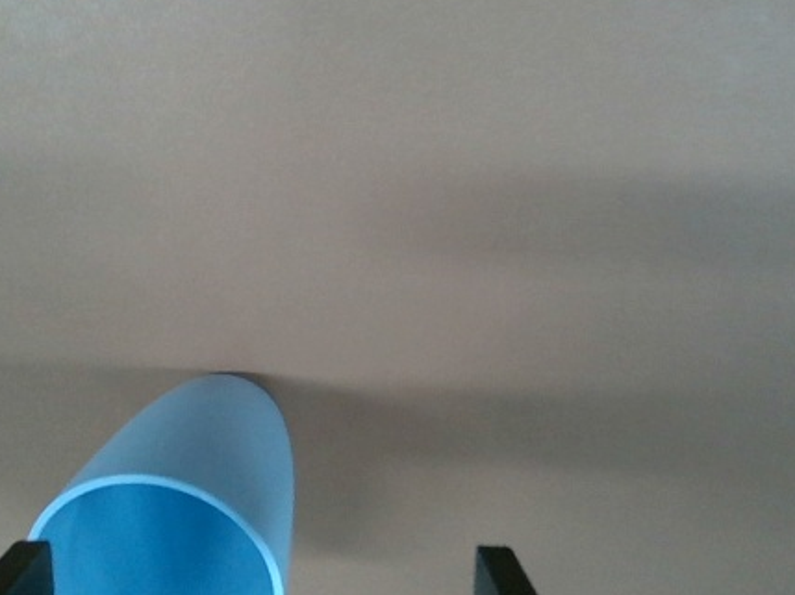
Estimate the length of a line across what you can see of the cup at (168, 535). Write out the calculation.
Actual span: about 7.5 cm
Edges: (30, 535), (290, 535)
Span in the image = 290 - 30 = 260 px
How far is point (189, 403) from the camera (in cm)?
25.9
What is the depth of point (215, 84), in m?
0.27
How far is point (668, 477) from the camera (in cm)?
30.2
